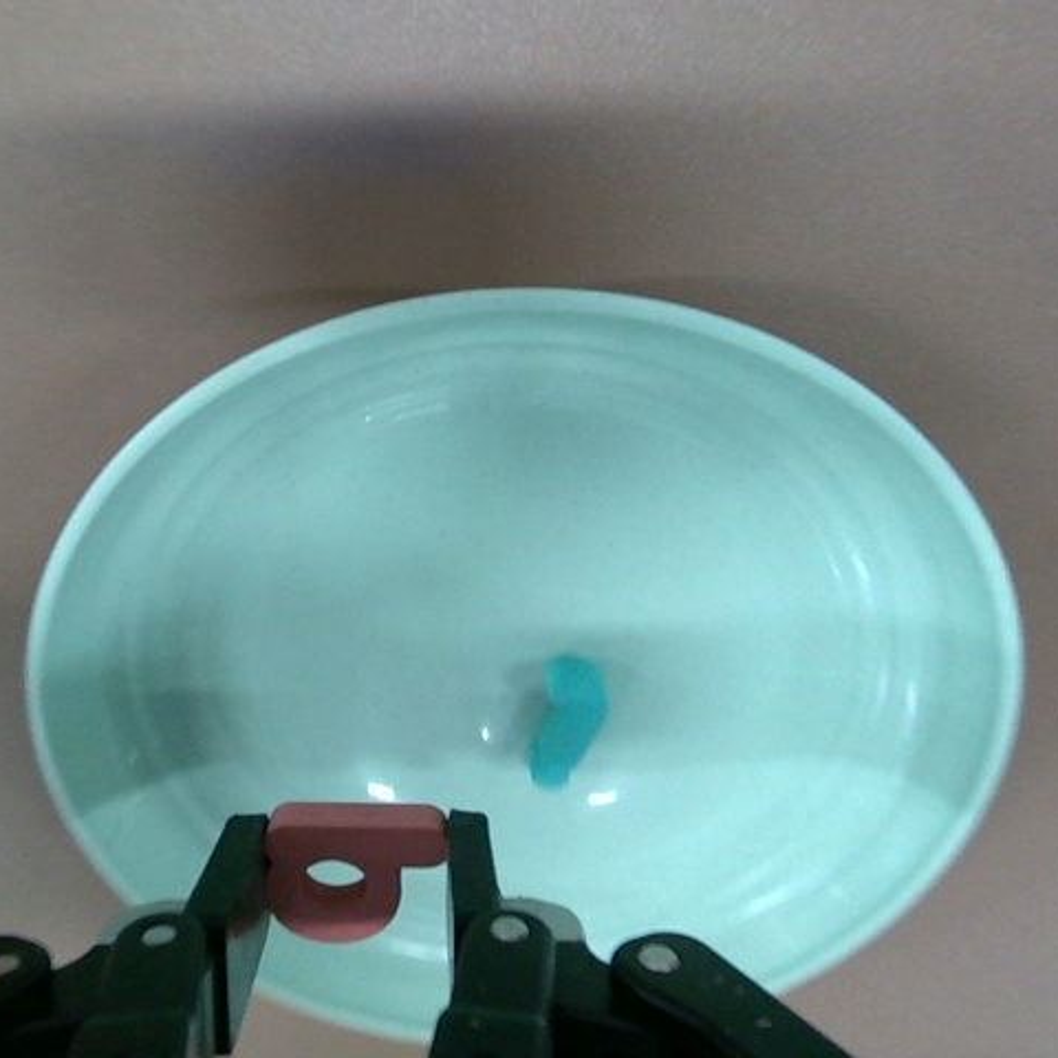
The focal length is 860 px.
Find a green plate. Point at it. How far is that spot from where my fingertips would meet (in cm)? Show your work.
Where the fingertips would meet: pixel (354, 861), depth ≈ 16.4 cm
Green plate: pixel (358, 574), depth ≈ 17.9 cm
Forward = object depth − fingertip depth = 17.9 − 16.4 = 1.5 cm
Right of the fingertips ≈ 0.0 cm
Down from the fingertips ≈ -5.5 cm
Total distance = √(forward² + right² + down²) = √(1.5² + 0.0² + (-5.5)²) = 5.7 cm
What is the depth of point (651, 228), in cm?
14.7
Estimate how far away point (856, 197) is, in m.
0.143
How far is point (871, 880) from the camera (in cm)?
19.2
